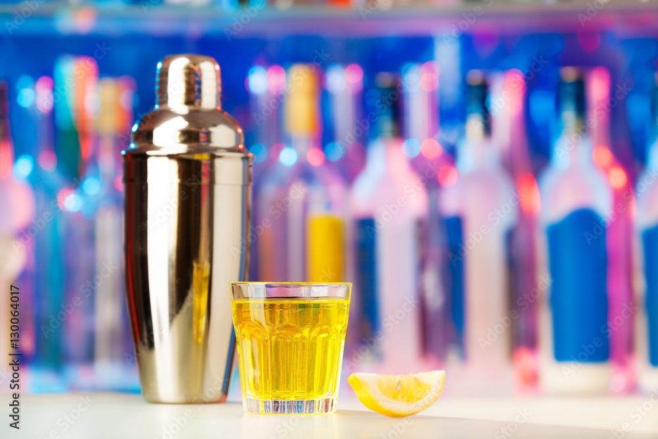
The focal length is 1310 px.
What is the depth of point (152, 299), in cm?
89.5
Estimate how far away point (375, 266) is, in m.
1.100
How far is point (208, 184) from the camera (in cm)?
89.6
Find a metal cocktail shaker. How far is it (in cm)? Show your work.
Location: (185, 233)
Opposite edges: (180, 402), (188, 54)
Size in pixels = sqrt((188 - 180)**2 + (402 - 54)**2) = 348 px
Real size ~ 23.8 cm
Depth = focal length * real size / size in pixels = 1310 * 23.8 / 348 = 89.6 cm
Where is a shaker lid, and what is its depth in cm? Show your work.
Location: (187, 112)
Opposite edges: (182, 151), (195, 55)
Size in pixels = sqrt((195 - 182)**2 + (151 - 55)**2) = 97 px
Real size ~ 6.7 cm
Depth = focal length * real size / size in pixels = 1310 * 6.7 / 97 = 90.5 cm
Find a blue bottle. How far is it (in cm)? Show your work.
Location: (574, 254)
Opposite edges: (571, 67), (576, 391)
Size in pixels = sqrt((576 - 571)**2 + (391 - 67)**2) = 324 px
Real size ~ 26.2 cm
Depth = focal length * real size / size in pixels = 1310 * 26.2 / 324 = 105.9 cm
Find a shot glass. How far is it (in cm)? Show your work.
Location: (289, 345)
Opposite edges: (289, 412), (291, 283)
Size in pixels = sqrt((291 - 289)**2 + (412 - 283)**2) = 129 px
Real size ~ 8.2 cm
Depth = focal length * real size / size in pixels = 1310 * 8.2 / 129 = 83.3 cm
